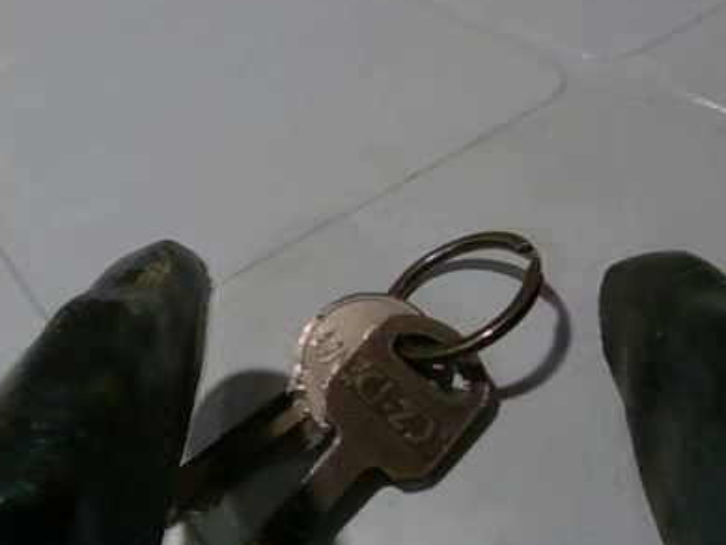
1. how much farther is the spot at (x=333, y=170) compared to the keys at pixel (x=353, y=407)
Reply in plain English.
Looks like 4.7 centimeters.
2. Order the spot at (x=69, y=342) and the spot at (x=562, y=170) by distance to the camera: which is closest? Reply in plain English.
Closer: the spot at (x=69, y=342)
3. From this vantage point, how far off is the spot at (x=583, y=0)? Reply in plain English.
Roughly 17.8 centimeters.
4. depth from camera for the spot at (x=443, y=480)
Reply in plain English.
It's about 10.5 centimeters away.
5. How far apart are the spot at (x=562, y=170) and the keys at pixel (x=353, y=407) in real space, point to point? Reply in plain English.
They're about 6.4 centimeters apart.
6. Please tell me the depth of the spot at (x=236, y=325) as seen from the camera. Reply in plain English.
Looks like 13.0 centimeters.
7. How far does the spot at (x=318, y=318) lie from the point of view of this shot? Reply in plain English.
11.7 centimeters, roughly.
